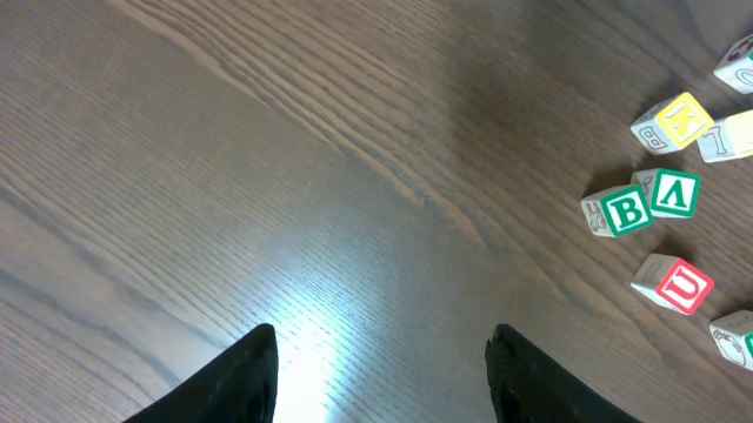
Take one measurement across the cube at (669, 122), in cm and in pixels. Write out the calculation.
Actual span ≈ 3.4 cm
Edges: (655, 105), (687, 143)
Span in the image = sqrt((687 - 655)^2 + (143 - 105)^2) = 50 px
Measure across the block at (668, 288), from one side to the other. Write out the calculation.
Actual span ≈ 3.4 cm
Edges: (658, 303), (686, 262)
Span in the image = sqrt((686 - 658)^2 + (303 - 262)^2) = 50 px
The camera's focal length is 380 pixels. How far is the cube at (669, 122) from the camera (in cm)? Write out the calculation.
Distance = focal length * actual span / span in the image = 380 * 3.4 / 50 = 25.8 cm
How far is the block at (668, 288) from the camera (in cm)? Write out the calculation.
Distance = focal length * actual span / span in the image = 380 * 3.4 / 50 = 25.8 cm
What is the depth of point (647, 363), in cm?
29.5
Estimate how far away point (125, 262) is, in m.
0.321
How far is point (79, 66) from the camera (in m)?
0.324
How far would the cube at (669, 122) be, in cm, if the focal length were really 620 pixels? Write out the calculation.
Distance = focal length * actual span / span in the image = 620 * 3.4 / 50 = 42.2 cm
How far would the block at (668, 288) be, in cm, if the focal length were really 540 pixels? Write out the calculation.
Distance = focal length * actual span / span in the image = 540 * 3.4 / 50 = 36.7 cm
